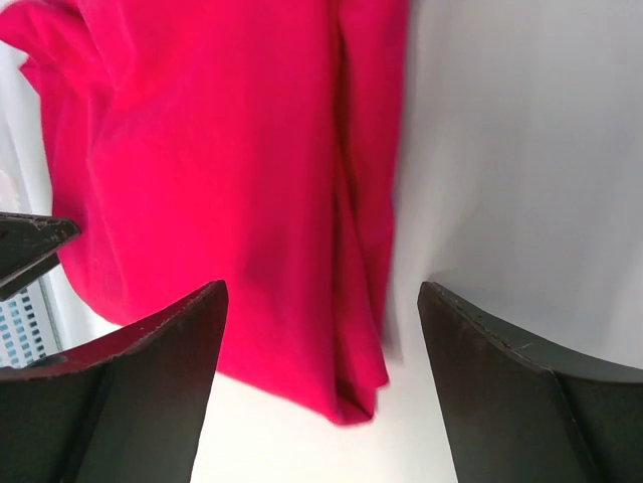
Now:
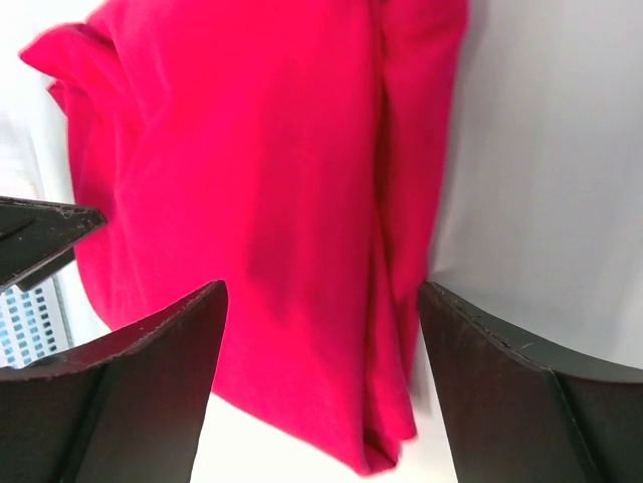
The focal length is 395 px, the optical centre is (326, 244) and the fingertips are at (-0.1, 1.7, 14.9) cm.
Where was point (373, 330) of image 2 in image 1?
[341, 278]
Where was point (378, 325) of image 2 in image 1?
[346, 272]
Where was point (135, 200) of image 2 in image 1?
[107, 172]
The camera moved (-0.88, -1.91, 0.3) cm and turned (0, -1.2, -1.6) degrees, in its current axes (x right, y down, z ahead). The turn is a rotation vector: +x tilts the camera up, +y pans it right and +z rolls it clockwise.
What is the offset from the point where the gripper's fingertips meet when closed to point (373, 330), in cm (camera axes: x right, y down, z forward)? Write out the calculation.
In image 1: (341, 278)
Lens distortion: small
Corrected for the turn = (341, 278) rotated by (0, 1.2, 1.6) degrees = (348, 279)
Parallax in y = 279 - 330 = -51 px
Pixels from centre = 279 - 244 = 35 px
Depth = (focal length * move down - pixels from centre * move ahead) / parallax = (395 * (-1.91) - 35 * 0.3) / (-51) = (-754.45 - 10.5) / (-51) = -764.95 / (-51) = 15.0 cm
Right of the camera = (x - centre x) * depth / focal length = (373 - 326) * 15.0 / 395 = 1.8 cm
Down from the camera = (y - centre y) * depth / focal length = (330 - 244) * 15.0 / 395 = 3.3 cm
Offset = (right, down, depth) - fingertips = (1.8, 3.3, 15.0) - (-0.1, 1.7, 14.9) = (1.9, 1.6, 0.1) cm
Would closing now pinch that exact spot? maybe
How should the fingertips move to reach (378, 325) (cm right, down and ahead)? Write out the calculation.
In image 1: (346, 272)
Lens distortion: small
Corrected for the turn = (346, 272) rotated by (0, 1.2, 1.6) degrees = (354, 273)
Parallax in y = 273 - 325 = -52 px
Pixels from centre = 273 - 244 = 29 px
Depth = (focal length * move down - pixels from centre * move ahead) / parallax = (395 * (-1.91) - 29 * 0.3) / (-52) = (-754.45 - 8.7) / (-52) = -763.15 / (-52) = 14.7 cm
Right of the camera = (x - centre x) * depth / focal length = (378 - 326) * 14.7 / 395 = 1.9 cm
Down from the camera = (y - centre y) * depth / focal length = (325 - 244) * 14.7 / 395 = 3.0 cm
Offset = (right, down, depth) - fingertips = (1.9, 3.0, 14.7) - (-0.1, 1.7, 14.9) = (2.0, 1.3, -0.2) cm
Would closing now pinch that exact spot? maybe
